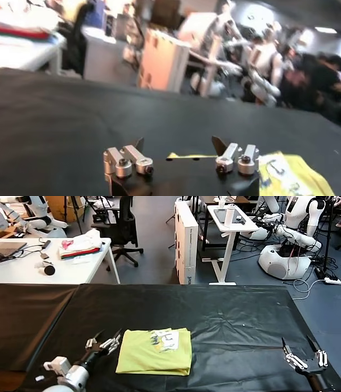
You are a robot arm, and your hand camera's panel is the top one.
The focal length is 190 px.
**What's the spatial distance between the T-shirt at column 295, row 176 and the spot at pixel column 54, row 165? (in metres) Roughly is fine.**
0.39 m

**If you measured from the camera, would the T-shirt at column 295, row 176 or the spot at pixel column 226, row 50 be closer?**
the T-shirt at column 295, row 176

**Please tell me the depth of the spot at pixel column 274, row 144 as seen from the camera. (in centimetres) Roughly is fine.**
48 cm

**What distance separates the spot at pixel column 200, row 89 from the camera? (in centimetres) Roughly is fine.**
279 cm

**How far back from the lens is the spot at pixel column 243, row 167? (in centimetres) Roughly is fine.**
15 cm

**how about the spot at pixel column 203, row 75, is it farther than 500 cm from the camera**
no

